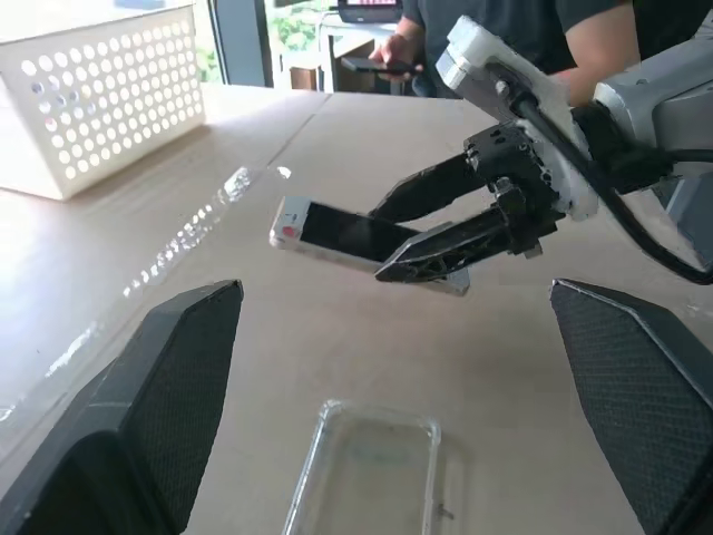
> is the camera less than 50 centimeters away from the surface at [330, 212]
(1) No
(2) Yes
2
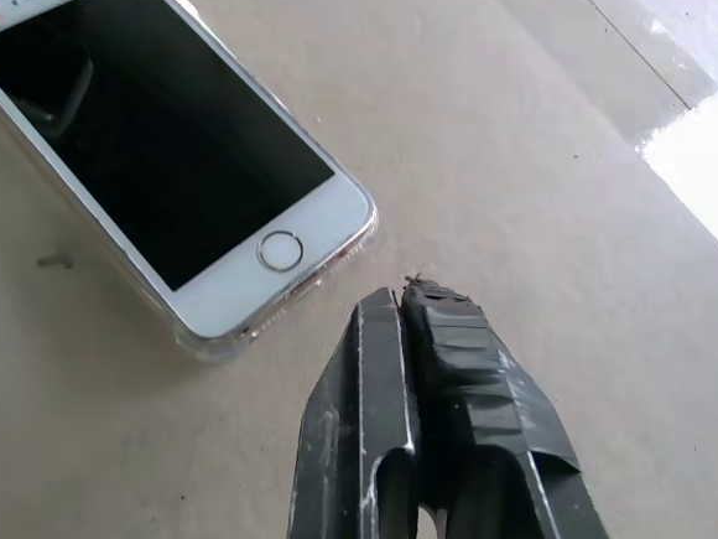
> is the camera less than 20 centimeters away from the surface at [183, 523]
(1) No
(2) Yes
2
